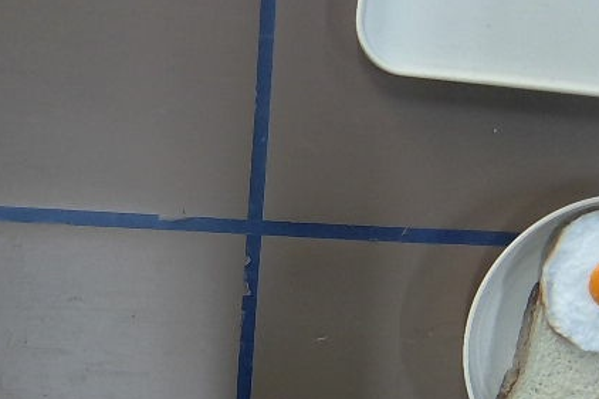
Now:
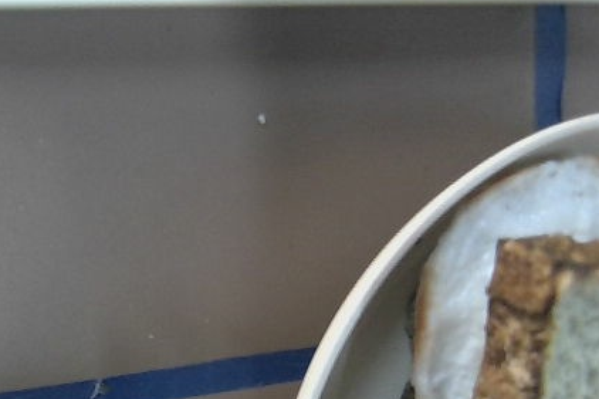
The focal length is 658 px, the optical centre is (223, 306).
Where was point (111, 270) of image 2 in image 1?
[421, 183]
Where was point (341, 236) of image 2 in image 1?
[519, 185]
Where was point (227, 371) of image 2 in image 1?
[459, 235]
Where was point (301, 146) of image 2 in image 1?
[509, 144]
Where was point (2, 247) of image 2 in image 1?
[381, 166]
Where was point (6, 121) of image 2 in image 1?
[395, 117]
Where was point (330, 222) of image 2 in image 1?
[515, 178]
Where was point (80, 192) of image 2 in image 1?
[416, 149]
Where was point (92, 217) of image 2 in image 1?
[418, 160]
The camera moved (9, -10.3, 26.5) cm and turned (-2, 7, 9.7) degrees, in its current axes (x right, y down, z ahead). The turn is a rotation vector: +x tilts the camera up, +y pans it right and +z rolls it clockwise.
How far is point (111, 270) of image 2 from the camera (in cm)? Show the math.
Same point in image 1: (421, 183)
Lens distortion: small
Without the rotation = (421, 183) rotated by (2, -7, -9.7) degrees = (313, 138)
Disparity in x = 313 − 111 = 202 px
Pixels from centre = 313 − 223 = 90 px
Depth = (focal length × move right − pixels from centre × move ahead) / disparity = (658 × 9 − 90 × 26.5) / 202 = (5922 − 2385) / 202 = 3537 / 202 = 17.5 cm
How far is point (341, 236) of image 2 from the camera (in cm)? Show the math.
Same point in image 1: (519, 185)
Lens distortion: small
Without the rotation = (519, 185) rotated by (2, -7, -9.7) degrees = (404, 127)
Disparity in y = 127 − 236 = -109 px
Pixels from centre = 127 − 306 = -179 px
Depth = (focal length × move down − pixels from centre × move ahead) / disparity = (658 × (-10.3) − (-179) × 26.5) / (-109) = (-6777.4 − (-4743.5)) / (-109) = -2033.9 / (-109) = 18.7 cm
